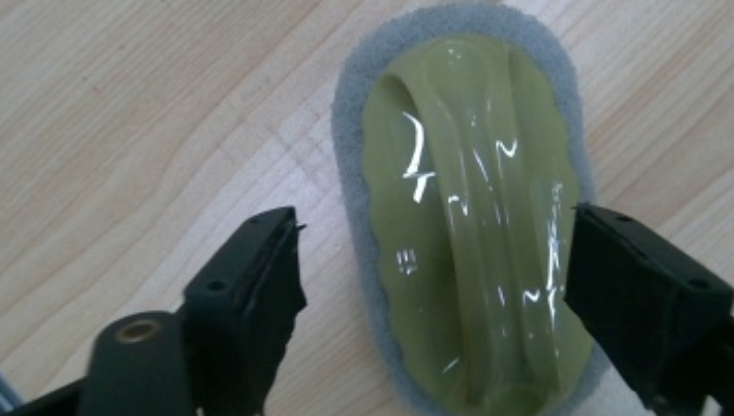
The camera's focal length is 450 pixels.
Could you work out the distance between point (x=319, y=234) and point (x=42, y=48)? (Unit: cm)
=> 12.9
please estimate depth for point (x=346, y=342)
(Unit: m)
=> 0.166
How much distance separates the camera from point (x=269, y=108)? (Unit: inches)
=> 6.7
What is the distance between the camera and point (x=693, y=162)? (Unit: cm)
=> 14.8
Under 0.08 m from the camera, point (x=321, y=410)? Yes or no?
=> no
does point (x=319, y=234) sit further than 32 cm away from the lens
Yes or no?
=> no
